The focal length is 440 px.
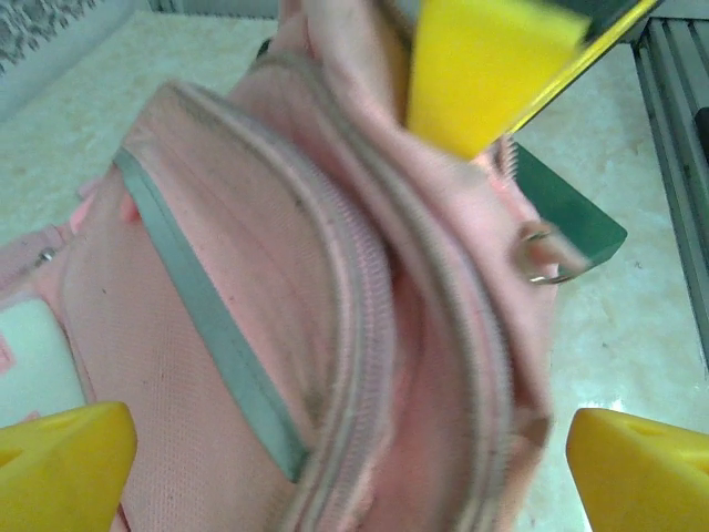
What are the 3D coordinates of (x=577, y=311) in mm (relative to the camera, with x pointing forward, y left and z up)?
(312, -166, -31)

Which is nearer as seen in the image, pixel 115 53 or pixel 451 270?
pixel 451 270

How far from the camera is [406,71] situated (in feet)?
0.34

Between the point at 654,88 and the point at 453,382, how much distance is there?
0.55 m

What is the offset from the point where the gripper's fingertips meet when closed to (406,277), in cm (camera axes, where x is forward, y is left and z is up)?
(0.1, -1.2, 3.3)

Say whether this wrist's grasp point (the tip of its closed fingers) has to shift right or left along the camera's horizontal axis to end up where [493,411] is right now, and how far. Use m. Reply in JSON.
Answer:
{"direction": "right", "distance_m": 0.028}

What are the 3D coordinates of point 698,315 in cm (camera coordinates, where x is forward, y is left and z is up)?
(30.8, -25.1, -3.3)

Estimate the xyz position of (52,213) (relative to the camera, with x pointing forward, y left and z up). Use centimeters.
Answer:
(40.8, 27.9, 5.3)

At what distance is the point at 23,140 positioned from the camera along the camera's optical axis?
484mm

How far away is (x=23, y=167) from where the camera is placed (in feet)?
1.48

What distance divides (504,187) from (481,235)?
0.02 m

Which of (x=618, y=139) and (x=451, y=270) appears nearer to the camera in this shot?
(x=451, y=270)

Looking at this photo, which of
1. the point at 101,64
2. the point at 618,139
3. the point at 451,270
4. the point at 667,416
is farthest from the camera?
the point at 101,64

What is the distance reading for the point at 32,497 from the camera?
66 millimetres

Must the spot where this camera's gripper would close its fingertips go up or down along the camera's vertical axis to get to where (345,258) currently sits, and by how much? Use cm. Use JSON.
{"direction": "up", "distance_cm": 3.7}

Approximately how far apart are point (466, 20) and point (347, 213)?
44mm

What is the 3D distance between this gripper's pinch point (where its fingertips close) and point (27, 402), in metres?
0.21

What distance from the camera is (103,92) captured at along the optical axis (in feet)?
1.76

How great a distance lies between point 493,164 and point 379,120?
0.03 meters

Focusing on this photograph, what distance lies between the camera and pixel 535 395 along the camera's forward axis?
87 mm

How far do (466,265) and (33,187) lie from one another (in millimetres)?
491

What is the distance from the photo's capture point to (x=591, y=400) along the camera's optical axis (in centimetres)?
27.4

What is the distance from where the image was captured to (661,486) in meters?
0.07

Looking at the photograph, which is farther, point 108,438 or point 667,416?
point 667,416

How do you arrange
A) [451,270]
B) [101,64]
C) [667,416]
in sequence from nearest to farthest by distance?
[451,270] → [667,416] → [101,64]

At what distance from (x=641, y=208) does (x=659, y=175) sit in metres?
0.05

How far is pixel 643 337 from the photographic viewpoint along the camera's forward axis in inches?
11.71
